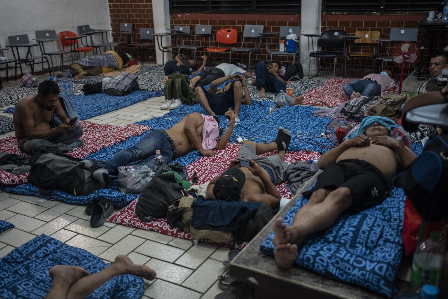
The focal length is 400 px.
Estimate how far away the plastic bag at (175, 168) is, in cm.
407.8
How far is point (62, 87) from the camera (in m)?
8.117
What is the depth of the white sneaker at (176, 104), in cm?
692.6
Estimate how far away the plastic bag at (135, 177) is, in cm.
388.3
